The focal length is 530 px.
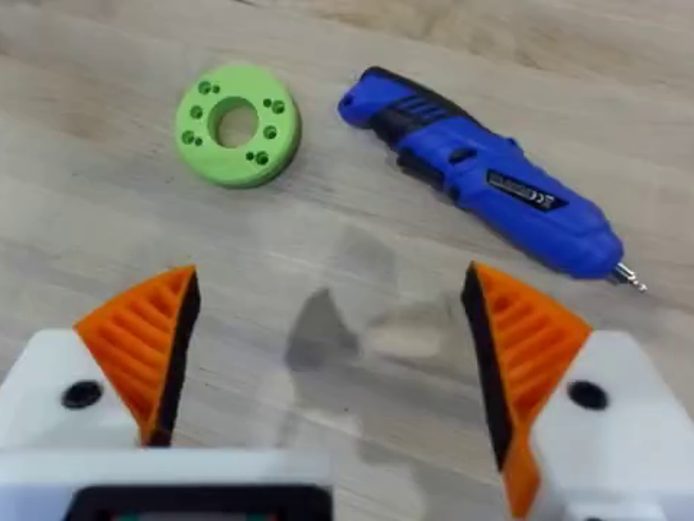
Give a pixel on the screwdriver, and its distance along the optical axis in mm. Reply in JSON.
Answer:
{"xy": [482, 171], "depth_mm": 332}

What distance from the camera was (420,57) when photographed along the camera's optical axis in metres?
0.385

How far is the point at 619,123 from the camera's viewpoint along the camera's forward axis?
36.9cm

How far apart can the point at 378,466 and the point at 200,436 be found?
12.8 centimetres

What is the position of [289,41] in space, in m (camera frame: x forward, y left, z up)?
(0.395, 0.043, 0.166)

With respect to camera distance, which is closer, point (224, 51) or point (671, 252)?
point (671, 252)

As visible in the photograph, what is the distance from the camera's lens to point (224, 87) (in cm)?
37.5

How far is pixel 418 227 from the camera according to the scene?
14.77 inches

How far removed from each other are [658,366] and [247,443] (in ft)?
0.918

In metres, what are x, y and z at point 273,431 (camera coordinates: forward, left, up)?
(0.374, 0.052, -0.121)

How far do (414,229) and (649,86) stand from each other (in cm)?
18.7

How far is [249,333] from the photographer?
0.381 metres

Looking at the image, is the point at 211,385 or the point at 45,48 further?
the point at 45,48

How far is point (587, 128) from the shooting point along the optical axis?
371mm

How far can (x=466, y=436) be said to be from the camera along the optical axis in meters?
0.361

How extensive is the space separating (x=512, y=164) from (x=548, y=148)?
0.186ft

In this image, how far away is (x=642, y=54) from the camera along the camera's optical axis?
1.219ft
